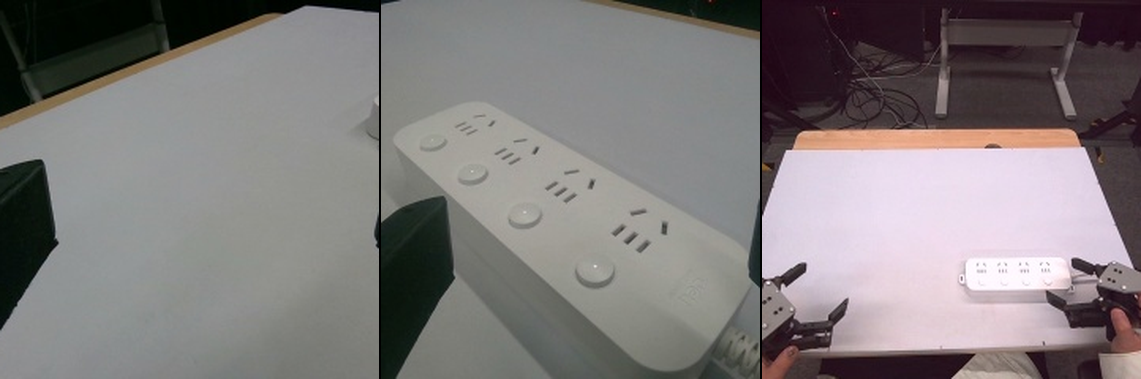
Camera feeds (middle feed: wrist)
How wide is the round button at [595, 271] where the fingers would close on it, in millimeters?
Approximately 14 mm
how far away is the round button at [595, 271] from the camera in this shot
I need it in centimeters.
Approximately 13.0 cm
